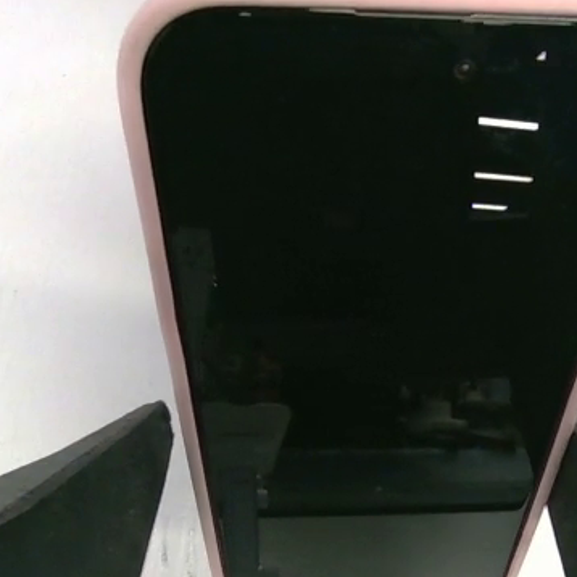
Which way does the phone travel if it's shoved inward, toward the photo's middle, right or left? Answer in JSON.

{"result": "left"}

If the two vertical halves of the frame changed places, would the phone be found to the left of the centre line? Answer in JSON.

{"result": "yes"}

